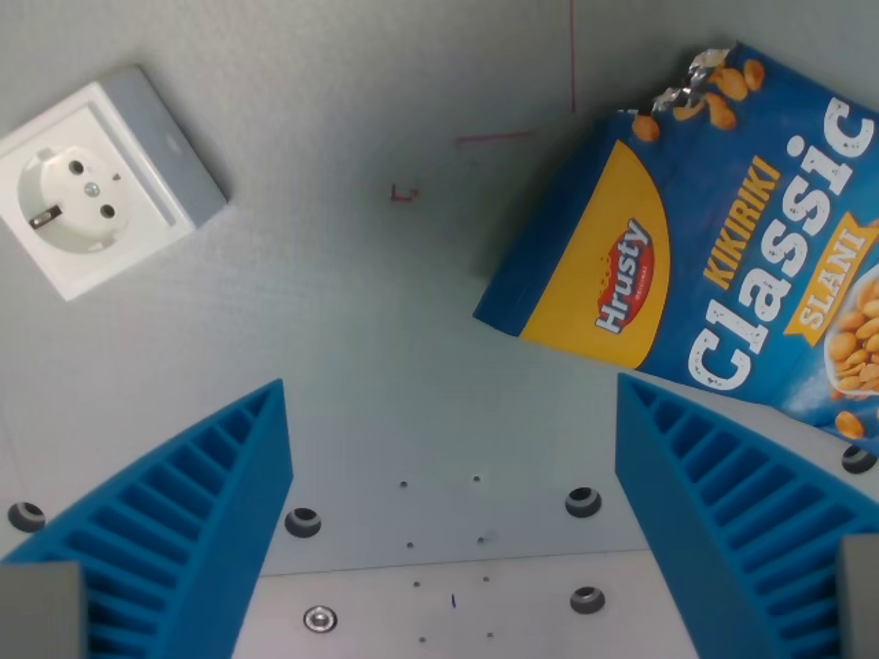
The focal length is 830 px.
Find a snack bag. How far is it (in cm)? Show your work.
Pixel: (714, 234)
Endpoints: (675, 380), (775, 62)
Size in pixels = √((775 - 675)² + (380 - 62)²) = 333 px
Physical size ≈ 13.6 cm
Depth = focal length · physical size / size in pixels = 830 · 13.6 / 333 = 33.9 cm
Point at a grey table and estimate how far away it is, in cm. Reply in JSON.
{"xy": [370, 342], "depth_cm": 38.9}
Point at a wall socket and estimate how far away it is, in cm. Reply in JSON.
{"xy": [103, 179], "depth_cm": 31.7}
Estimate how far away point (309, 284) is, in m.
0.376
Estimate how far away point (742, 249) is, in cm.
34.8
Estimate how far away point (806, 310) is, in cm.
36.5
